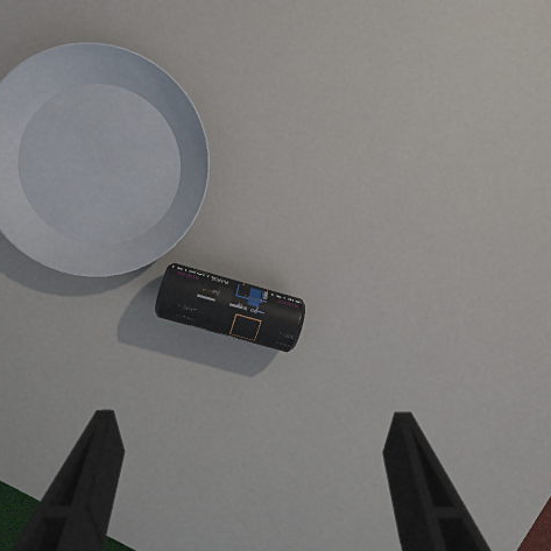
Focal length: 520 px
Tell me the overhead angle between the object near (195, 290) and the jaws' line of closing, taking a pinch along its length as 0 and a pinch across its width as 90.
15°

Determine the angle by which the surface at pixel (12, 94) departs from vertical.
47°

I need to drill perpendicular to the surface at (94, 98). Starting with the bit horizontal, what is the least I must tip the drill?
90°

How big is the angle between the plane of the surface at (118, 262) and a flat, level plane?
43°

